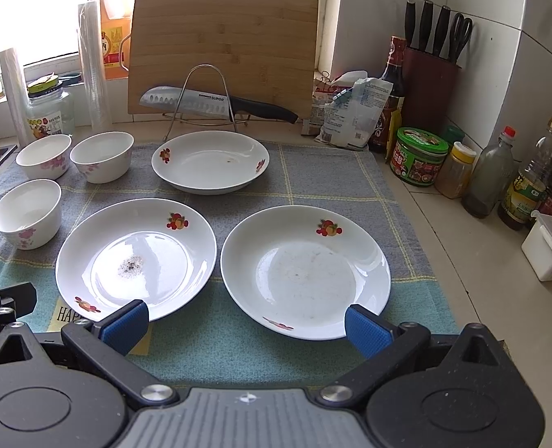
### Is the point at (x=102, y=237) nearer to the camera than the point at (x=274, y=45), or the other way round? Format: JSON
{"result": "point at (x=102, y=237)"}

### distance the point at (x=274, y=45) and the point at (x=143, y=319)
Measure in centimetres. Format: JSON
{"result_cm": 54.3}

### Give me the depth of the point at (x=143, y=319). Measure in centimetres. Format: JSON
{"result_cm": 11.3}

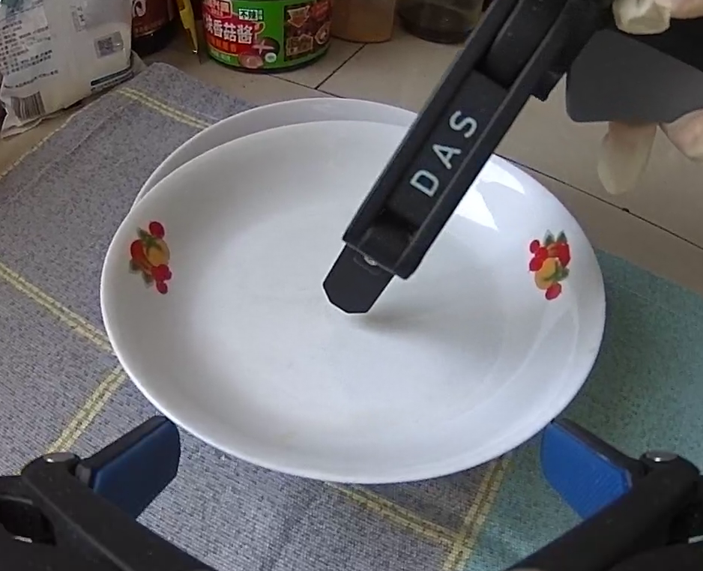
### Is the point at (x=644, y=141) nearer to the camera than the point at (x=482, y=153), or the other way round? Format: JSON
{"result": "point at (x=482, y=153)"}

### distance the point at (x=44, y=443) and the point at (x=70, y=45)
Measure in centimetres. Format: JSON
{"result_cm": 25.0}

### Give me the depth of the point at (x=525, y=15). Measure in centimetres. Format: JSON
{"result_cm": 11.3}

